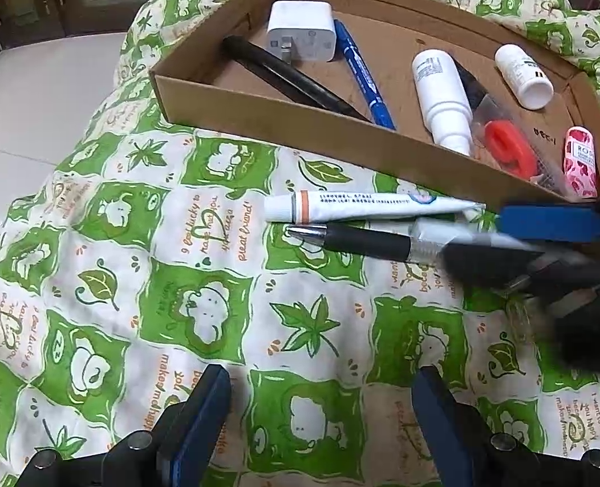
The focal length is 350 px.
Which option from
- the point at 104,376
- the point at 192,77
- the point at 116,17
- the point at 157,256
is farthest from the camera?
the point at 116,17

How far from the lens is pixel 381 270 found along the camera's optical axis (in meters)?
0.15

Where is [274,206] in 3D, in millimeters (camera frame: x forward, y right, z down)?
(152, -11, -16)

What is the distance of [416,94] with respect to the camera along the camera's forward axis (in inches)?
8.24

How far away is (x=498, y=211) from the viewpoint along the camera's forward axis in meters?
0.16

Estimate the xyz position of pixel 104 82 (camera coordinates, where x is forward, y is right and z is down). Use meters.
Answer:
(1.004, -0.691, -0.581)

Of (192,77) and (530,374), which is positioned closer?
(530,374)

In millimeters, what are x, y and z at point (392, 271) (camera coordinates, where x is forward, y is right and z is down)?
(150, 41, 12)

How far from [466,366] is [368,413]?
0.159ft

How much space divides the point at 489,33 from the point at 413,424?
0.32 metres

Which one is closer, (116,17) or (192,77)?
(192,77)

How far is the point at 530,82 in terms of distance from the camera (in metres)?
0.20

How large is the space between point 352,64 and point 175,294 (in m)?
0.18

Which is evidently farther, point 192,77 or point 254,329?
point 192,77

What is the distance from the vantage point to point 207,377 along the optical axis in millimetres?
103

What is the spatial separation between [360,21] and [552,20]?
175mm

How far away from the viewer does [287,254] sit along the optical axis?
14.8 cm

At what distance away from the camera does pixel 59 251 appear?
5.30 inches

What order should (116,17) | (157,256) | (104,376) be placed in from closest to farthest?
(104,376) < (157,256) < (116,17)

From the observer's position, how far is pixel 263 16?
0.809 feet

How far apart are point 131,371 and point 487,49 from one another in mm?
355

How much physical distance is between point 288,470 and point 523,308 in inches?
5.23

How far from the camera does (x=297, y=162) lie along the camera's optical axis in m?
0.17
